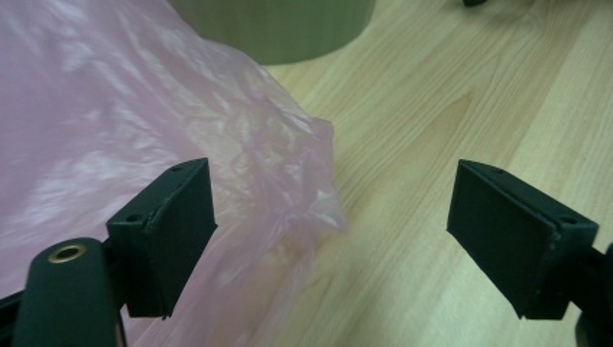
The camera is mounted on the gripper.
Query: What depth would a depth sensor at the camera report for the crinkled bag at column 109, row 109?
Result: approx. 196 millimeters
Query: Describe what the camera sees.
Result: A thin, crinkled pink plastic bag or sheet covers the left side of a pale wood-grain surface. The base of a rounded green object shows at the top, and a bit of something dark is at the top edge. Two black gripper fingers reach in from the left and right.
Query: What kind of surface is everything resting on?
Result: It is a light surface with a wood-grain pattern.
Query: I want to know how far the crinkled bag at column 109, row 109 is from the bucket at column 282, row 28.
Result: approx. 121 millimeters
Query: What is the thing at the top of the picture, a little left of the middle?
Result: It is the lower part of a rounded, dull green object, perhaps a container.
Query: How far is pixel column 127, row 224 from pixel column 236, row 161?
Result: approx. 111 millimeters
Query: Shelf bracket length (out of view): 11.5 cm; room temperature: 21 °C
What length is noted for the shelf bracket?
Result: 11.5 cm
